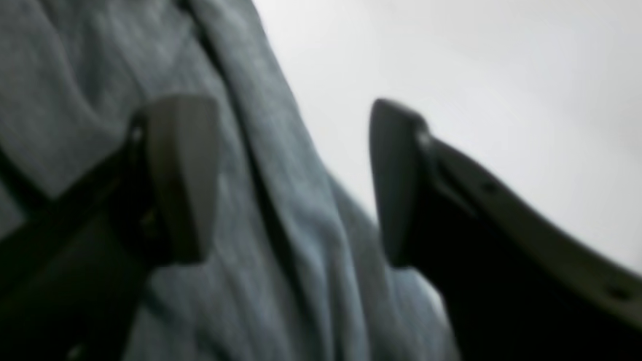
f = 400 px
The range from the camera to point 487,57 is 0.26 meters.
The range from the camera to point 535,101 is 0.27 meters.
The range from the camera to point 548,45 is 0.28 meters.
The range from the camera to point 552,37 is 0.28 meters.
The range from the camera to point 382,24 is 0.23 meters.
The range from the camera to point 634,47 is 0.30 meters.
